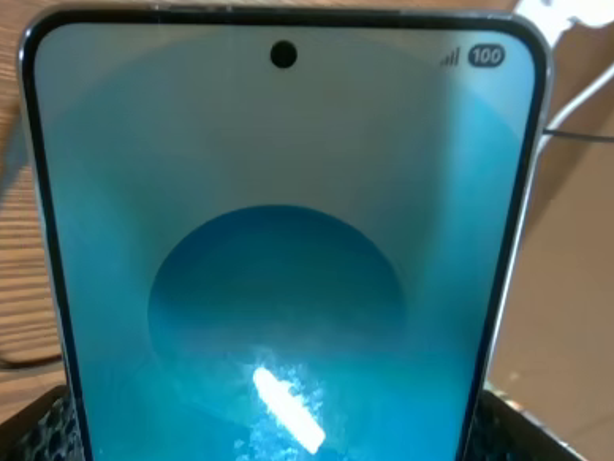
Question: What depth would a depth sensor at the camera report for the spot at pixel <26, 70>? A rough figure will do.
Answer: ~67 millimeters

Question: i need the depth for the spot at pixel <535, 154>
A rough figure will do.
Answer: ~75 millimeters

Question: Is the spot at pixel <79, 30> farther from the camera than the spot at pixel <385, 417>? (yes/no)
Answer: No

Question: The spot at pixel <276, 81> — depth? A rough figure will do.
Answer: ~69 millimeters

